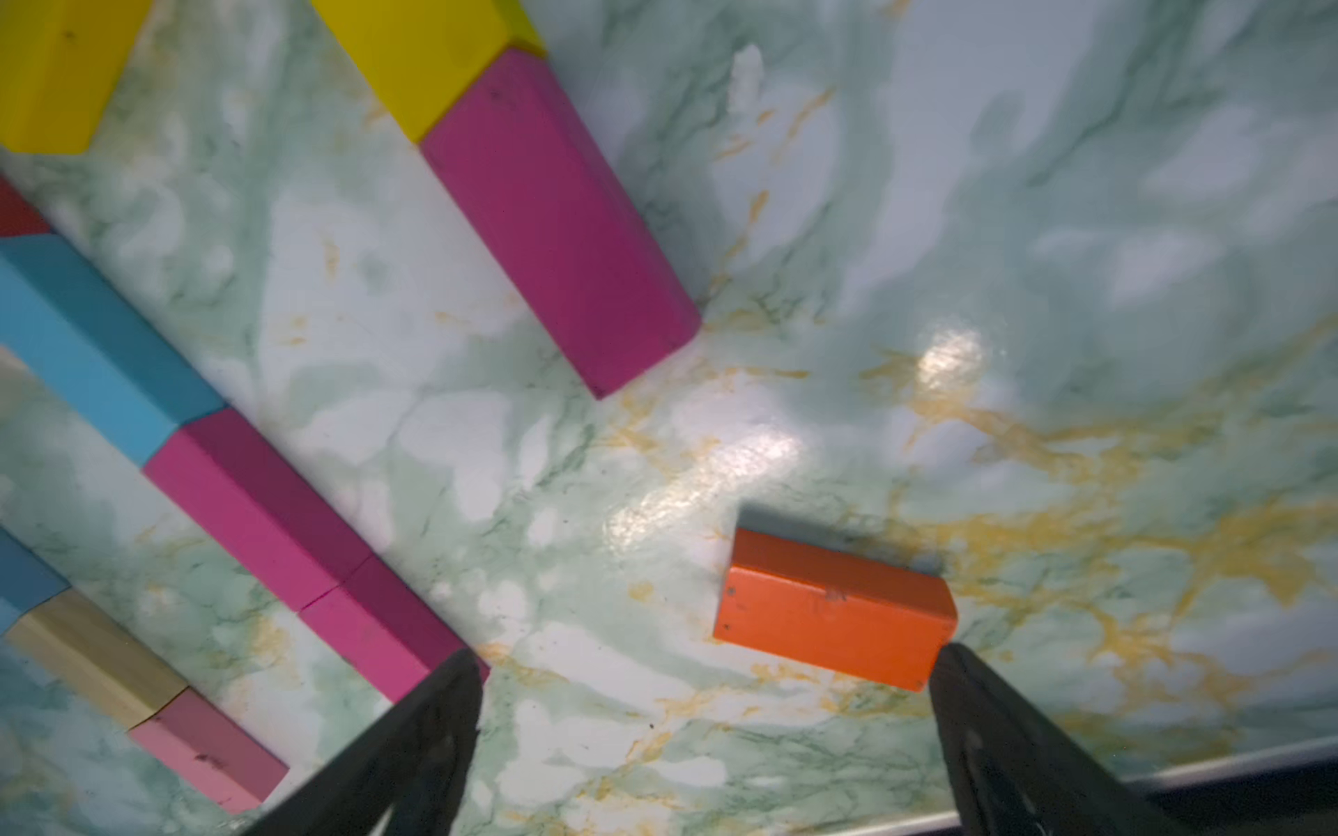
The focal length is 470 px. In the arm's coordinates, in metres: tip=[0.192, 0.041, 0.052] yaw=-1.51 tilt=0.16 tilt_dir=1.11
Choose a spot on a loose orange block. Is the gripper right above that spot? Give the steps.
Loose orange block: pixel (832, 619)
Where the gripper would land: (719, 534)
Error right in the image ≈ 0.032 m
Error up in the image ≈ -0.012 m
Image right, in the arm's axes = (cos(yaw), sin(yaw)) = (cos(-1.51), sin(-1.51)) = (0.061, -0.998)
Image up, in the arm's axes = (-sin(yaw), cos(yaw)) = (0.998, 0.061)
Move = error right × image right + error up × image up = 0.032 × (0.061, -0.998) + (-0.012) × (0.998, 0.061) = (-0.010, -0.033) m
New position = tip + move = (0.192, 0.041) + (-0.010, -0.033) = (0.182, 0.008) m
Distance to move = √((-0.010)² + (-0.033)²) = 0.034 m
Lined up (within 0.02 m)? 0.034 ≥ 0.02, so no
